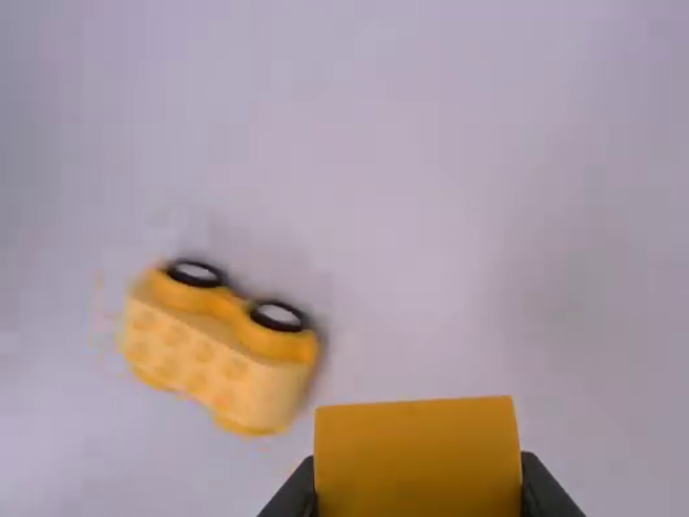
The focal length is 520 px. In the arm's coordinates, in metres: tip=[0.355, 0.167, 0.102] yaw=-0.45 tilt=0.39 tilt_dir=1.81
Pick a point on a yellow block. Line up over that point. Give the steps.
Yellow block: pixel (418, 482)
Going straight down, the gripper lands at: (423, 484)
Error right in the image ≈ 0.004 m
Error up in the image ≈ 0.010 m
Image right, in the arm's axes = (cos(yaw), sin(yaw)) = (cos(-0.45), sin(-0.45)) = (0.900, -0.435)
Image up, in the arm's axes = (-sin(yaw), cos(yaw)) = (0.435, 0.900)
Move = error right × image right + error up × image up = 0.004 × (0.900, -0.435) + 0.010 × (0.435, 0.900) = (0.008, 0.007) m
Target = tip + move = (0.355, 0.167) + (0.008, 0.007) = (0.363, 0.174) m
Length of the move = √(0.008² + 0.007²) = 0.011 m
Lined up already (within 0.02 m)? 0.011 < 0.02, so yes
